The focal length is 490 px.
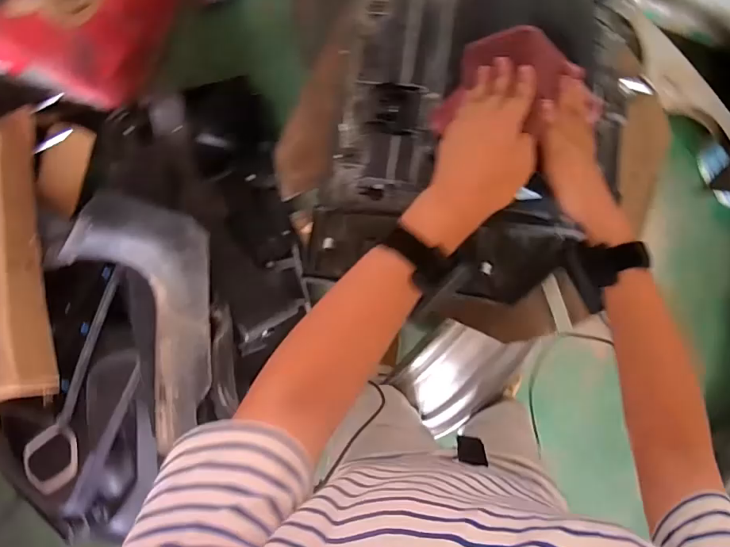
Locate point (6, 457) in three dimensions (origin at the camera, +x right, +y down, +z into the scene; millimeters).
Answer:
(-1104, 521, 1120)

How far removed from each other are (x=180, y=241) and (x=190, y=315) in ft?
0.589

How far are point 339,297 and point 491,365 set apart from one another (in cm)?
67.1

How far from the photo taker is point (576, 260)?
1.424 ft

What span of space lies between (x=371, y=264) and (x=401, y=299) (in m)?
0.036

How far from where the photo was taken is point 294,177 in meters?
0.703

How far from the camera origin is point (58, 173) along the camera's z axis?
129.6cm

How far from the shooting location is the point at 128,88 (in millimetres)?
1373

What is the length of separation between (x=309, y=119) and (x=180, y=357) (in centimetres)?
66.2

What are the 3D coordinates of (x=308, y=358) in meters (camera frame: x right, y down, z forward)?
(-0.041, 0.062, 0.354)

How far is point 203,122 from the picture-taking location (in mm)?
1229

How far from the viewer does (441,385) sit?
39.43 inches

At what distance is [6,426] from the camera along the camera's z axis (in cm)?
110.8

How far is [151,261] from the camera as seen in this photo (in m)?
1.102

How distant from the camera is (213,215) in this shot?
1.223 metres

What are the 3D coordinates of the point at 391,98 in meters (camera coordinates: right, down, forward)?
(0.033, -0.216, 0.571)
